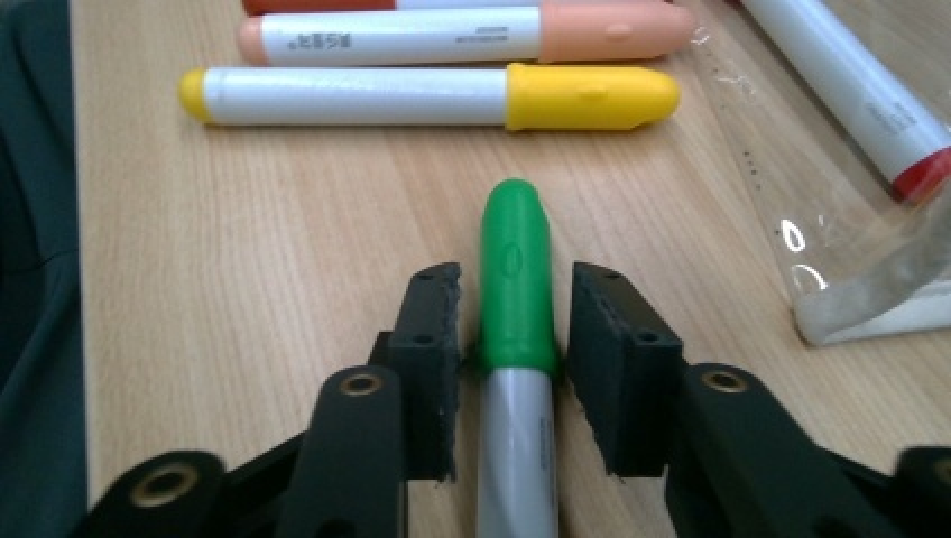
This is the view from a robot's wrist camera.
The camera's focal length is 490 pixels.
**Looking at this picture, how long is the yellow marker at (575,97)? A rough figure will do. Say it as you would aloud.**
Fourteen centimetres.

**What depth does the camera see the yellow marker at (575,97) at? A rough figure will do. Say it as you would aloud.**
Thirteen centimetres.

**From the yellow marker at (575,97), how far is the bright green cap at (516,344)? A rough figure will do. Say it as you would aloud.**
Eight centimetres.

